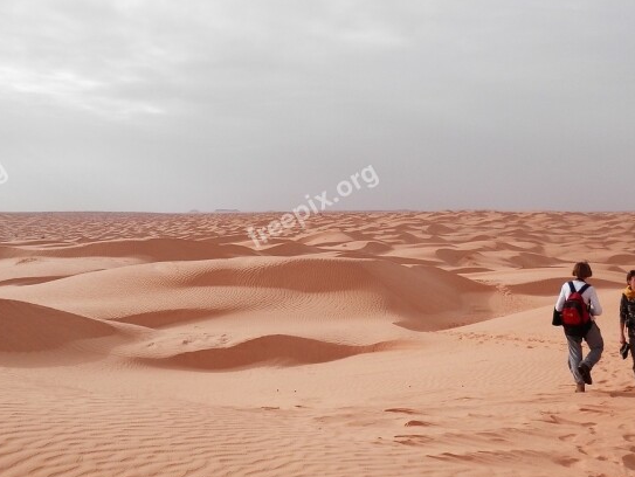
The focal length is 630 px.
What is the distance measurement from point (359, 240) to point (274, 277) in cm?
1919

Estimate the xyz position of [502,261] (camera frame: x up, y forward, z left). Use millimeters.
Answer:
(-1269, 34481, -10189)

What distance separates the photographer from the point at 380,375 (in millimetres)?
12035

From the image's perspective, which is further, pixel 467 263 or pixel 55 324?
pixel 467 263

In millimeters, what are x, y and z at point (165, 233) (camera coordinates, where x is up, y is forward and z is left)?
(444, 57377, 13554)

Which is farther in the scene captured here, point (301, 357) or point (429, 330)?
point (429, 330)

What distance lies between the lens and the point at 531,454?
6.13m

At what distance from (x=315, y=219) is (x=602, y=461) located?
2512 inches

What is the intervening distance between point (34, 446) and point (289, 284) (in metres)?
17.3

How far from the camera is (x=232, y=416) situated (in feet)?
23.2

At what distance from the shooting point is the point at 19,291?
23.5m

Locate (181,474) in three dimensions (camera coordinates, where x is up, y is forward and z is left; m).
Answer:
(-1.79, 4.84, 1.03)

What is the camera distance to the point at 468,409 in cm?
849

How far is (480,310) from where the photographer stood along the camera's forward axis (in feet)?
76.0

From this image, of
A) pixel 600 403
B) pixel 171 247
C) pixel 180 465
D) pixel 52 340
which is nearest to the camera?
pixel 180 465

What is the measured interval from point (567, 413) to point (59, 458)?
19.6ft

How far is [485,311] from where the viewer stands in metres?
23.0

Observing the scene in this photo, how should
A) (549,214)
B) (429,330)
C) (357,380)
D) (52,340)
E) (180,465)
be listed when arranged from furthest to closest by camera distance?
(549,214), (429,330), (52,340), (357,380), (180,465)

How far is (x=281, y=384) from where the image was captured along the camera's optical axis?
12.1m

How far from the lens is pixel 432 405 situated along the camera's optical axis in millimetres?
8969

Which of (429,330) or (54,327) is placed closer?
(54,327)

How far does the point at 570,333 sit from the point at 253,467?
5.06 meters

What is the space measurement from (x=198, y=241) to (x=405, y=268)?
11.7m
